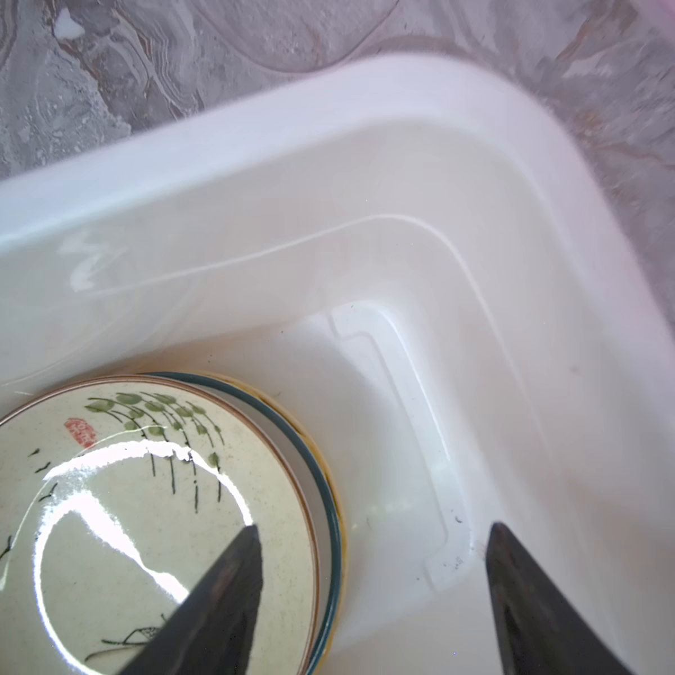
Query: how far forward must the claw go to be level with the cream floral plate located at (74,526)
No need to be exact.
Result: ~63 mm
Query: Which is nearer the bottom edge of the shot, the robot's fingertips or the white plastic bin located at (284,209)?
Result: the robot's fingertips
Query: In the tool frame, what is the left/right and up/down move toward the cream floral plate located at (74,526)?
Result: left by 146 mm, down by 76 mm
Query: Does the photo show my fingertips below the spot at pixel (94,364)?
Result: yes
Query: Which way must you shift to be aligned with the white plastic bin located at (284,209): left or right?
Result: left
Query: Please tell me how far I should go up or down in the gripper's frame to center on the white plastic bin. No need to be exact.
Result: up by 69 mm
